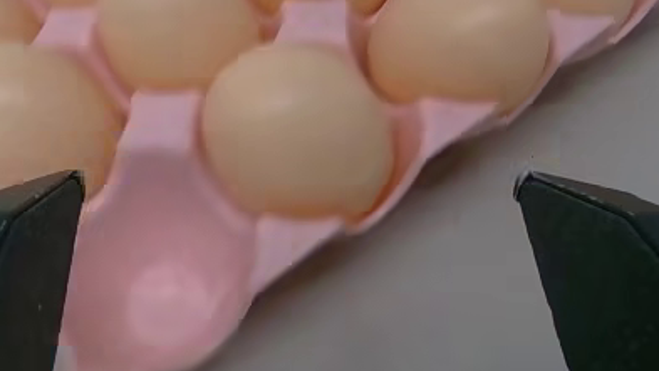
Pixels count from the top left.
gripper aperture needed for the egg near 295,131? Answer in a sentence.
The physical width of the egg near 295,131 comes out to 1.6 inches.
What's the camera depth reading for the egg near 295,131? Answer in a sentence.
Judging by eye, the egg near 295,131 is 5.2 inches from the camera.
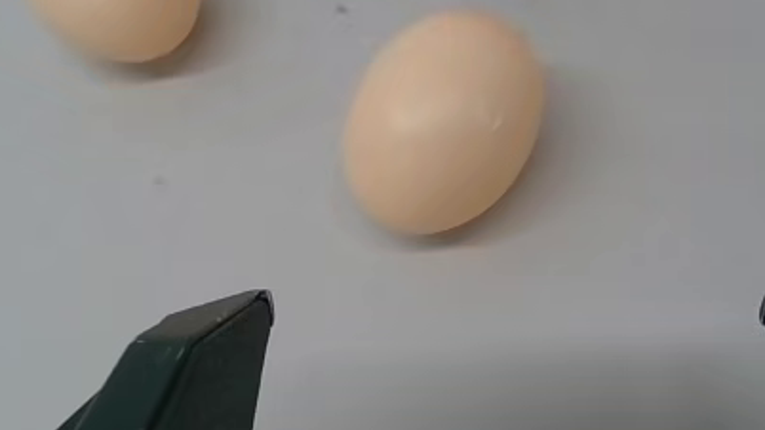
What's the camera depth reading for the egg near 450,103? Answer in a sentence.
Judging by eye, the egg near 450,103 is 5.5 inches from the camera.
